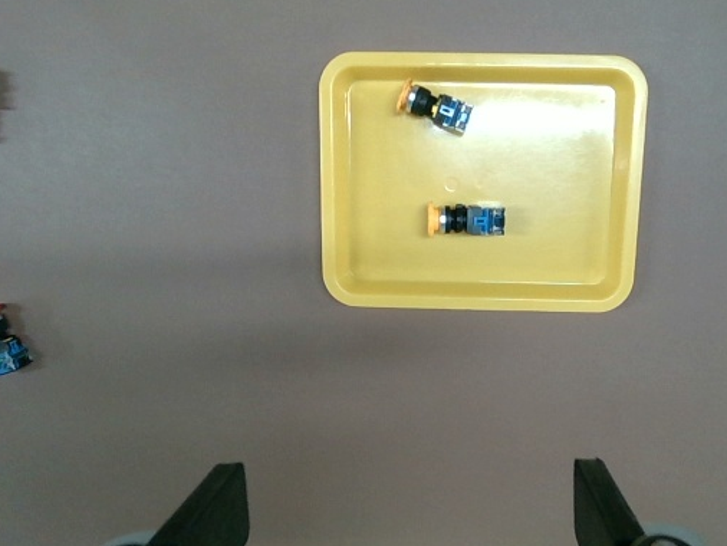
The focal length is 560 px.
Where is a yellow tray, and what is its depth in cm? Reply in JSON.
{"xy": [548, 150], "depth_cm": 59.6}
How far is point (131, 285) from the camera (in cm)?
63.7
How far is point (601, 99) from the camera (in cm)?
58.4
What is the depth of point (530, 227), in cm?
61.1
